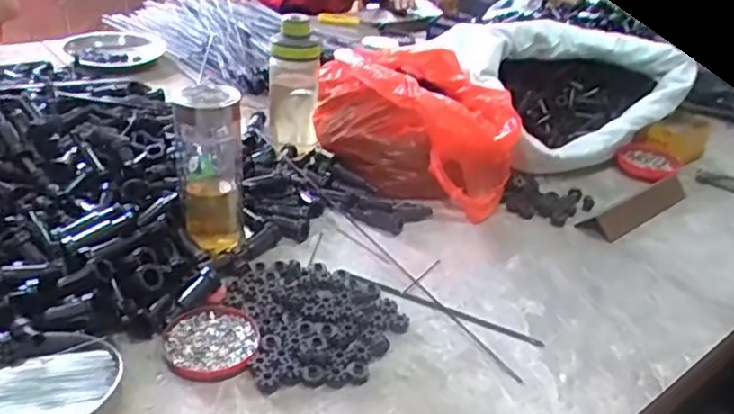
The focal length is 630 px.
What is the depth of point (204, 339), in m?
0.551
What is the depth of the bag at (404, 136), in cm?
88.9
